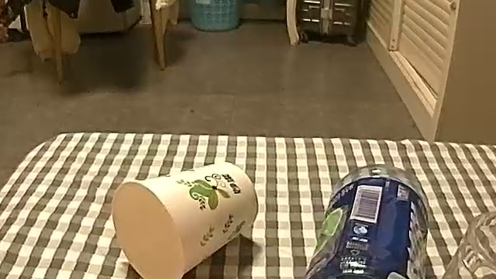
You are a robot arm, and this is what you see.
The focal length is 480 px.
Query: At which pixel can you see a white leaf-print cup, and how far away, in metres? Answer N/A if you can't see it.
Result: <181, 216>, 0.279 m
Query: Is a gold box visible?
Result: Nope
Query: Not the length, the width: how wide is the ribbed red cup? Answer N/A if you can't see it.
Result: N/A
